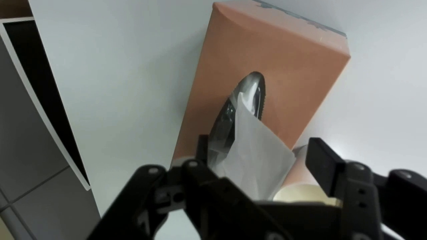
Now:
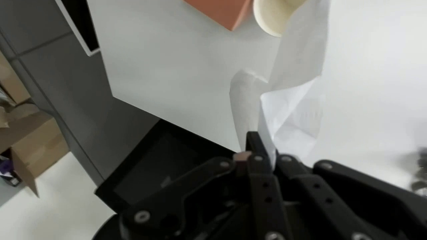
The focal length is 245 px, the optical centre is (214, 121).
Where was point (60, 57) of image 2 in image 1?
[59, 194]
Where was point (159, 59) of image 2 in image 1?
hidden
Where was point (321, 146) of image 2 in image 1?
out of view
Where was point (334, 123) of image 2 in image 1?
out of view
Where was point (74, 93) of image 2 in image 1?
[71, 231]
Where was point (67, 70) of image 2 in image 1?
[65, 206]
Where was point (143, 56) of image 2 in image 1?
hidden
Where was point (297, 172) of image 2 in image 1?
on the gripper
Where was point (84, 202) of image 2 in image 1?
out of view
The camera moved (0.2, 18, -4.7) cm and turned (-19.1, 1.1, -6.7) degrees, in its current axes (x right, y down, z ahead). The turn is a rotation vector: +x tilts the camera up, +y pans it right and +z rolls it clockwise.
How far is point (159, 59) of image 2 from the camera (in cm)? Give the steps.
Match in image 1: hidden, so can't triangulate
Depth ~ 66.9 cm
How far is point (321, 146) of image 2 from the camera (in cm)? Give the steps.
Match in image 1: out of view, so can't triangulate
Depth ~ 60.2 cm
